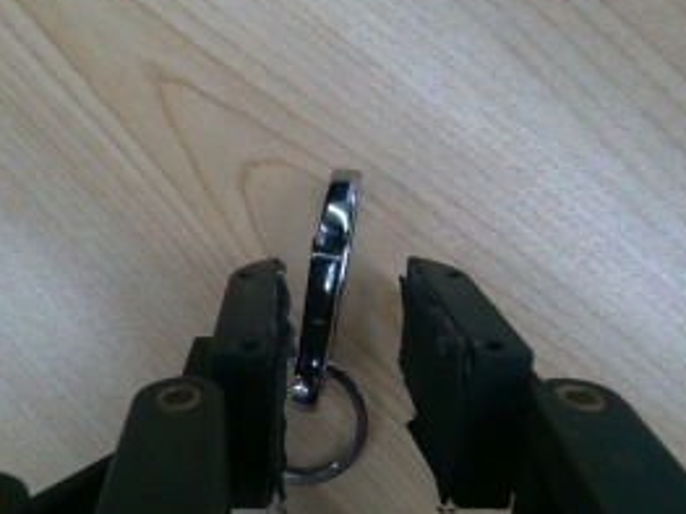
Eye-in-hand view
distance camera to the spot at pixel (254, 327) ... 7.6 cm.
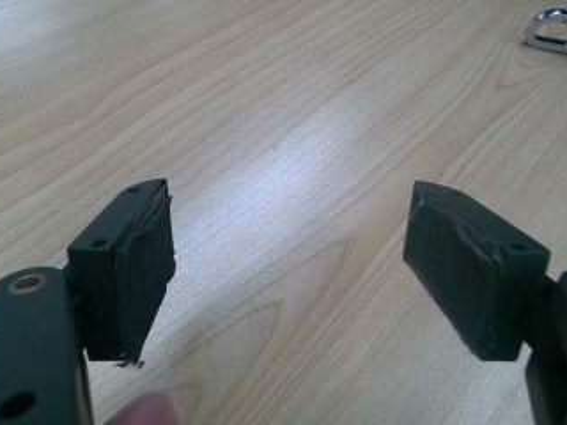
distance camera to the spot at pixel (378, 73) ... 21.3 cm.
